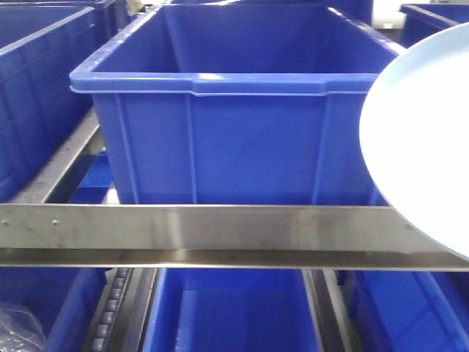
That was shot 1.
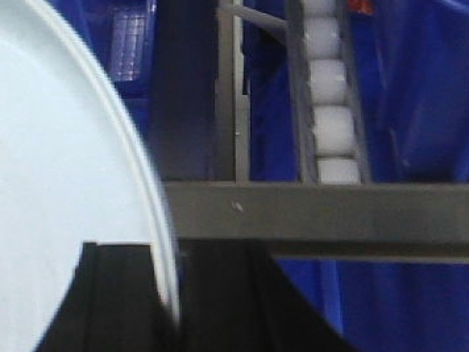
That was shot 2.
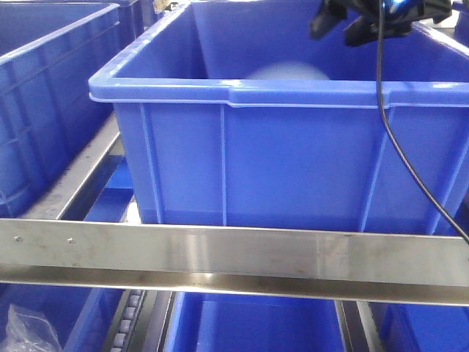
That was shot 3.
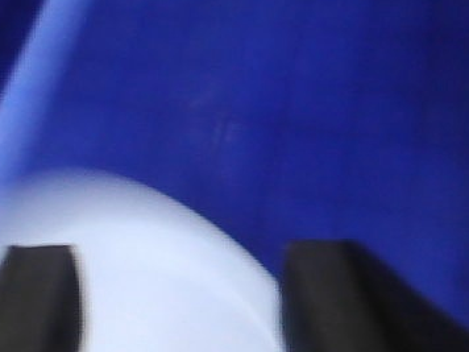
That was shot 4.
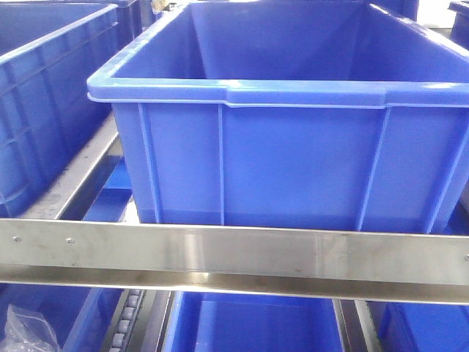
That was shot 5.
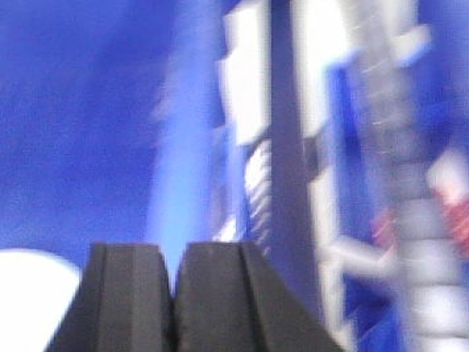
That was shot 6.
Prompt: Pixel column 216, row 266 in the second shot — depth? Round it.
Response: ~4 inches.

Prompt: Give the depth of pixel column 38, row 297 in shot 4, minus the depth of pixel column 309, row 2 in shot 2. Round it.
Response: -14 inches.

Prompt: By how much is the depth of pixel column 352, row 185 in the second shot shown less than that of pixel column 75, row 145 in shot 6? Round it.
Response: 9 inches.

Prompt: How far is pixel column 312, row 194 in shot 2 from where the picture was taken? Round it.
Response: ~14 inches.

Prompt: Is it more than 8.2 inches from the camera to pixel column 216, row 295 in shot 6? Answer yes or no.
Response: No.

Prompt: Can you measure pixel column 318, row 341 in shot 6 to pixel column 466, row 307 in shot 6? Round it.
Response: ~15 inches.

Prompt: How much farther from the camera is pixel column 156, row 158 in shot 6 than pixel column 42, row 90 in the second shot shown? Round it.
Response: 17 inches.

